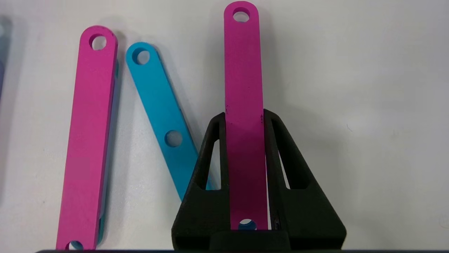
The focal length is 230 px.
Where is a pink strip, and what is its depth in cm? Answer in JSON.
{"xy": [243, 87], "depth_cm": 12.4}
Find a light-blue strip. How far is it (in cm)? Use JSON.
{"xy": [159, 116], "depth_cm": 13.0}
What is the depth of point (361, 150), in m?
0.14
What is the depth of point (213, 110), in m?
0.14
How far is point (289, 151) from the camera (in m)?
0.11
